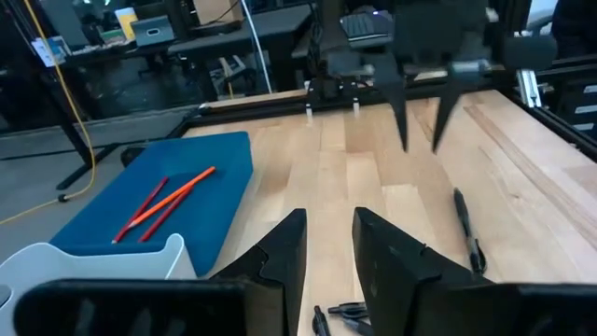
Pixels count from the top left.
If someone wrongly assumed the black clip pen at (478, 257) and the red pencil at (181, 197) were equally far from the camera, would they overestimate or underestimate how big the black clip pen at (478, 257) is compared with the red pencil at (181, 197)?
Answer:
Overestimate.
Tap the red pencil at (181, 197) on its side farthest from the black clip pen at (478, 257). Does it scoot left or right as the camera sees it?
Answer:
Right.
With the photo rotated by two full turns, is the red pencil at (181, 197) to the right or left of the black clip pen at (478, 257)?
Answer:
Left.
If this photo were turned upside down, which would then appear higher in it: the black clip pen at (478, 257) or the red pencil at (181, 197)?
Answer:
The black clip pen.
